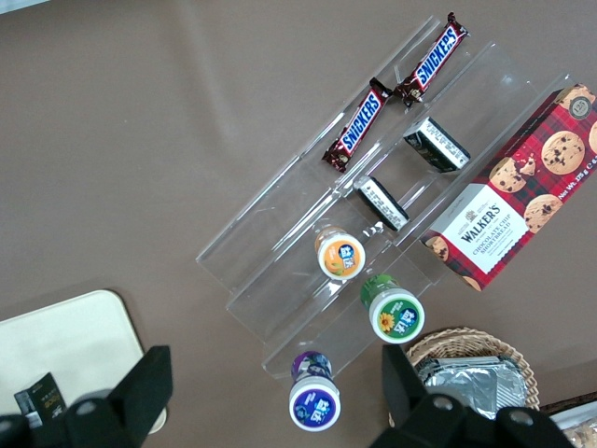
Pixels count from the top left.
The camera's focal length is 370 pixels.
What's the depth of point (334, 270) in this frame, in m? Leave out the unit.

0.40

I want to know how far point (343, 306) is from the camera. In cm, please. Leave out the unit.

59

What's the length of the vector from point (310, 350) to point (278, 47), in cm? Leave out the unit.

45

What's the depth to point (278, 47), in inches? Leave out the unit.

22

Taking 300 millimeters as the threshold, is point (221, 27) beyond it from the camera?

Yes

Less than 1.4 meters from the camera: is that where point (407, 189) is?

Yes

